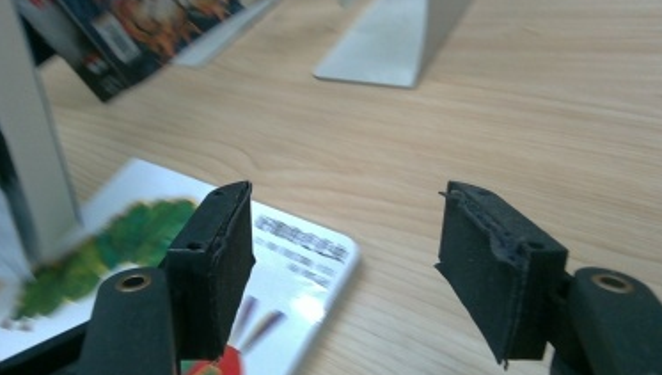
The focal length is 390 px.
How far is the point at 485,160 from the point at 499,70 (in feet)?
0.253

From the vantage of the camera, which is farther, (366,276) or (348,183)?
(348,183)

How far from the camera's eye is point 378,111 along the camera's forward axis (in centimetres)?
24.7

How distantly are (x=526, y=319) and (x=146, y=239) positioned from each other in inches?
7.46

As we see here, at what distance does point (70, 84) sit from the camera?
41.8cm

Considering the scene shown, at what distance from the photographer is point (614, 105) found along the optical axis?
0.658 ft

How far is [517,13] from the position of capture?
0.908ft

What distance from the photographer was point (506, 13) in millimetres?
280

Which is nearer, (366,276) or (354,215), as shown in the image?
(366,276)

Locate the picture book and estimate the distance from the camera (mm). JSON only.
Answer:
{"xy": [87, 262], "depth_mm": 204}

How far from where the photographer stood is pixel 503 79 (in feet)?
0.773

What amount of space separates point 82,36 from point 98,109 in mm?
66

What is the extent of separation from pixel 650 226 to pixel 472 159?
0.248 ft

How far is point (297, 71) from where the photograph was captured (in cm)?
30.4

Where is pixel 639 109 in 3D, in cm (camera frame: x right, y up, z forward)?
(15.2, 3.8, 19.5)

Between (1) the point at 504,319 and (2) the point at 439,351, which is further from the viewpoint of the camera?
(2) the point at 439,351

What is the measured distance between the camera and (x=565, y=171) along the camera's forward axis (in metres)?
0.183

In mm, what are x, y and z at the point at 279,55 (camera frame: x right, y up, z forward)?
(-45, 113, 329)
